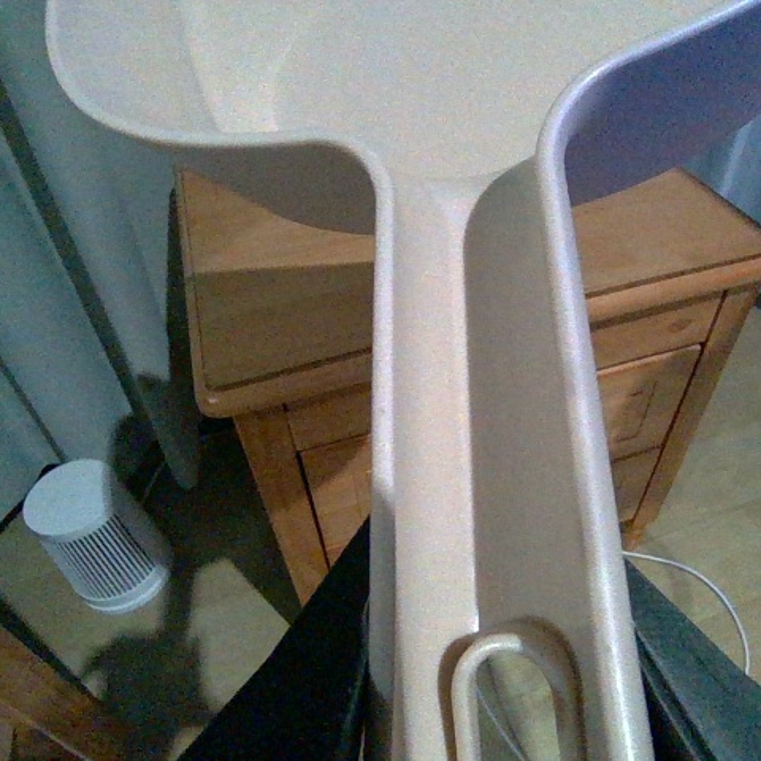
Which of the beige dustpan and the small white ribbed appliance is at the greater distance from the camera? The small white ribbed appliance.
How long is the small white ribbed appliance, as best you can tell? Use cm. 21.3 cm.
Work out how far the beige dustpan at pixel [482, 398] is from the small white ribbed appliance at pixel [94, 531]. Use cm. 76.7 cm.
